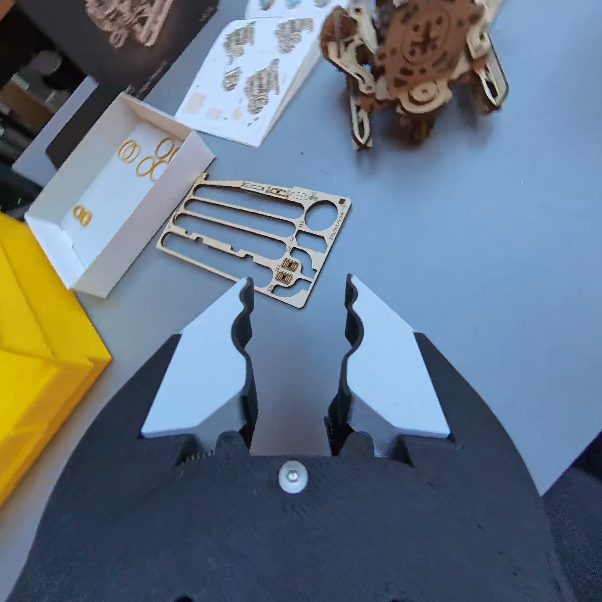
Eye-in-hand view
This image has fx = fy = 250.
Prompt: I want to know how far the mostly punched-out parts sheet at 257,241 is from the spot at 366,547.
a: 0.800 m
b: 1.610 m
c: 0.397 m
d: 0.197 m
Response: d

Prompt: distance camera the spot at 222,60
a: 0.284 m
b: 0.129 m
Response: a

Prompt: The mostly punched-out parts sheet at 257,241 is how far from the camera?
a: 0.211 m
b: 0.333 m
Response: a

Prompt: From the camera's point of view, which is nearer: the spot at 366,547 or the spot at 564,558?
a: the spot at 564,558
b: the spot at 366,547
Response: b

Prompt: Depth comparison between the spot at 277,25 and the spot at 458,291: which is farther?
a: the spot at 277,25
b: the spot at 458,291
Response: a

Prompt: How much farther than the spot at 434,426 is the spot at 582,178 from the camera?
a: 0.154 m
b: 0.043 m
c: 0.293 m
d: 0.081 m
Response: d

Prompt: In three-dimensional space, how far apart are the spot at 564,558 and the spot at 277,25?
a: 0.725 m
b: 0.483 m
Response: b

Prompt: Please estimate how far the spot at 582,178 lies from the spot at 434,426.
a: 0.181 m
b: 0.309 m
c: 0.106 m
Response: a

